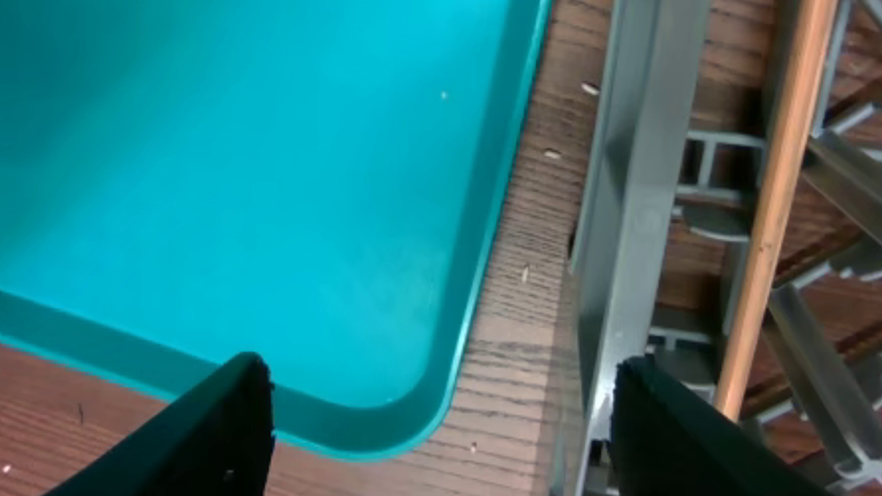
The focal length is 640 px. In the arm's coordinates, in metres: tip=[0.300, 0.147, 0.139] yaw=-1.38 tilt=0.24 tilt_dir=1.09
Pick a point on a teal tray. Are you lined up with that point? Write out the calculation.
Teal tray: pixel (182, 8)
Going straight down, the gripper lands at: (515, 151)
Gap right in the image ≈ -0.131 m
Gap up in the image ≈ 0.046 m
Image right, in the arm's axes = (cos(yaw), sin(yaw)) = (cos(-1.38), sin(-1.38)) = (0.190, -0.982)
Image up, in the arm's axes = (-sin(yaw), cos(yaw)) = (0.982, 0.190)
Move = gap right × image right + gap up × image up = -0.131 × (0.190, -0.982) + 0.046 × (0.982, 0.190) = (0.020, 0.137) m
Target = tip + move = (0.300, 0.147) + (0.020, 0.137) = (0.320, 0.284) m
Distance to move = √(0.020² + 0.137²) = 0.138 m
Lined up (within 0.02 m)? 0.138 ≥ 0.02, so no
